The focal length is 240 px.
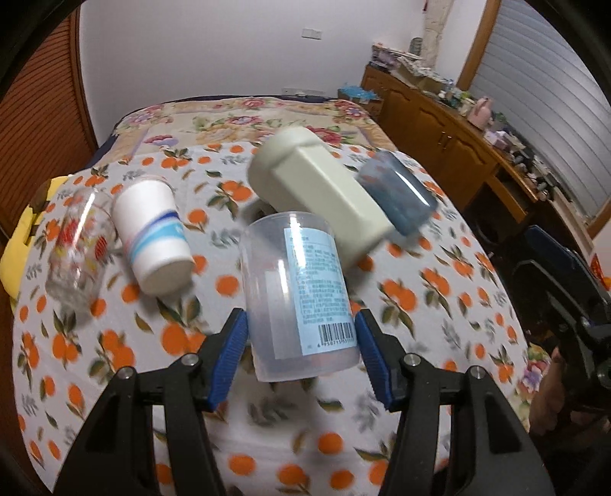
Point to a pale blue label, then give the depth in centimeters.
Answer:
[300, 298], 9.9 centimeters

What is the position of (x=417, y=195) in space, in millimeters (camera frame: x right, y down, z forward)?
(132, -68, 244)

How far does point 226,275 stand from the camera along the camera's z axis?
0.205 meters

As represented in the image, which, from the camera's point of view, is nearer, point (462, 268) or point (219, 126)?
point (462, 268)

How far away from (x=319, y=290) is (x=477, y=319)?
0.259m

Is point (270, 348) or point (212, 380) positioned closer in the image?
point (212, 380)

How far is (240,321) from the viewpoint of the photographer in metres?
0.104

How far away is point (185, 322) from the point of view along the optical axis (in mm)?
171

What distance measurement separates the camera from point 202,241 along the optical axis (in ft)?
0.719

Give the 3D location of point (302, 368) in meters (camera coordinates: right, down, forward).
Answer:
(-0.001, 0.047, 0.088)

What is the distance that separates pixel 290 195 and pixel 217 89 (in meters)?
2.029

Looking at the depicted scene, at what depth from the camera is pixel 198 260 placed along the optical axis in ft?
0.678

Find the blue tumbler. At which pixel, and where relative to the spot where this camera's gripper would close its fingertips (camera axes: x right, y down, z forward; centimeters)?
(397, 197), offset (10.9, -10.0, 12.2)

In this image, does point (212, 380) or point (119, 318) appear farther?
point (119, 318)

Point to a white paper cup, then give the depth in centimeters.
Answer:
(155, 233), 15.1 centimeters

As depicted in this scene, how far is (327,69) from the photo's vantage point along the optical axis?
1649mm

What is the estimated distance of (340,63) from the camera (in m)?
1.619

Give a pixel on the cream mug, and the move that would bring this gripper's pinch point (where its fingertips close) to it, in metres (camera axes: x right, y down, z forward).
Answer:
[321,193], offset (0.015, -0.084, 0.057)

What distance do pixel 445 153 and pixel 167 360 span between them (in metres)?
1.644

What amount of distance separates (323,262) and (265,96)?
4.609 feet

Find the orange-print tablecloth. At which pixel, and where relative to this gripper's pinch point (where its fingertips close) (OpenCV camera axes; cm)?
(439, 305), offset (15.6, 2.5, 10.1)

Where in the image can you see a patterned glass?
(78,248)

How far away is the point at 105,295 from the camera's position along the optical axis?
16.2cm
